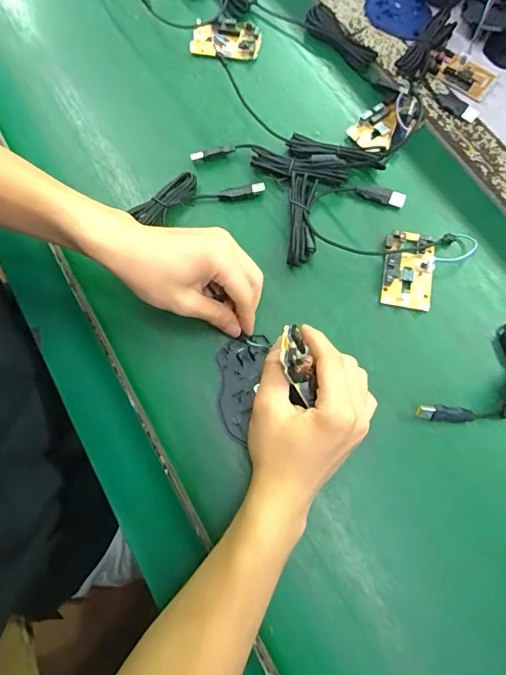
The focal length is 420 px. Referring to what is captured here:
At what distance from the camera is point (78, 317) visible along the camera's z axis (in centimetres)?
40.6

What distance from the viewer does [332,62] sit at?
1.621 ft

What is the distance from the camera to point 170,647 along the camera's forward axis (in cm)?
28.3

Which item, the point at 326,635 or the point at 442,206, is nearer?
the point at 326,635

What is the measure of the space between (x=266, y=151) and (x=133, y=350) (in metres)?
0.245

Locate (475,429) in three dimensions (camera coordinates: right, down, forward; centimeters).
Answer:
(19.2, 7.9, 36.7)

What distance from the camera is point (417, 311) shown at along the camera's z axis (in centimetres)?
39.9

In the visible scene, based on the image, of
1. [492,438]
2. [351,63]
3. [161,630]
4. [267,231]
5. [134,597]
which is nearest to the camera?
[161,630]

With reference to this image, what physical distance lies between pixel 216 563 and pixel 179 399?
14.0cm

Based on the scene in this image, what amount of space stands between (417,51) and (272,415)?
1.498 feet

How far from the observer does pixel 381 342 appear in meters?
0.395

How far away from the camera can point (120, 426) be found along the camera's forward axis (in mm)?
368

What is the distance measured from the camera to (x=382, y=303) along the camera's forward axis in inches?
15.79

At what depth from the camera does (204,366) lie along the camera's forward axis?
387 mm

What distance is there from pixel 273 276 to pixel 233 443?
0.537ft

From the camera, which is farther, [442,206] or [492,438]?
[442,206]

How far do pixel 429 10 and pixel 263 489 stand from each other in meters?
0.576

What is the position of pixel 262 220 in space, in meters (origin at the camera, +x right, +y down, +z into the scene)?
(0.010, -0.118, 0.430)

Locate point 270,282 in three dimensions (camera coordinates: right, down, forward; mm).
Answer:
(17, -54, 415)

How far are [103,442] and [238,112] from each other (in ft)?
1.221

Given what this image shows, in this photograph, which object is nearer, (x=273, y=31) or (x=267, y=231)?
(x=267, y=231)

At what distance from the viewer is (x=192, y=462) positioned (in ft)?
1.194

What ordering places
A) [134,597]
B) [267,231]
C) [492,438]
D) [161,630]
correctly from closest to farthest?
1. [161,630]
2. [492,438]
3. [267,231]
4. [134,597]
